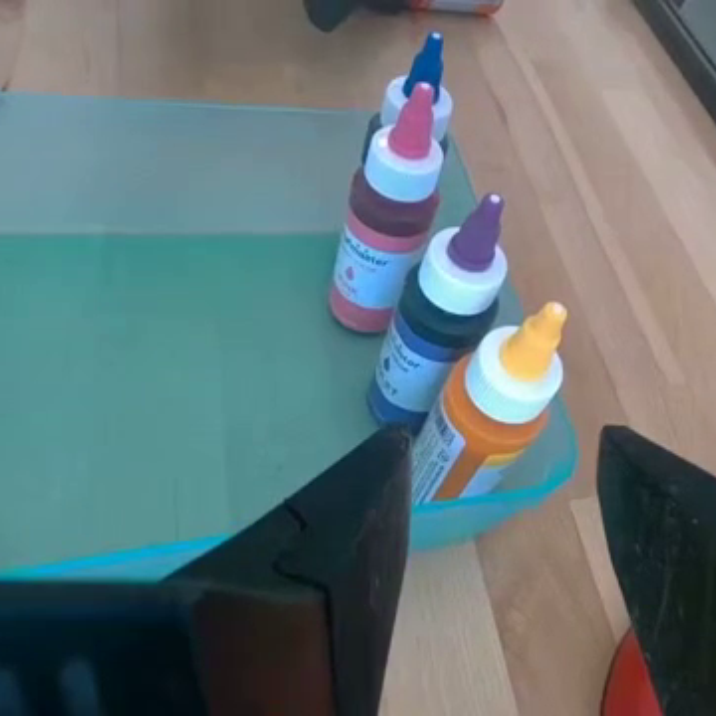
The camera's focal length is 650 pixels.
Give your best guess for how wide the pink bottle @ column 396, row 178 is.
34mm

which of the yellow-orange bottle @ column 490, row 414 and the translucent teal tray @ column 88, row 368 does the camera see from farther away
the translucent teal tray

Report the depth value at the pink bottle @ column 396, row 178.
234mm

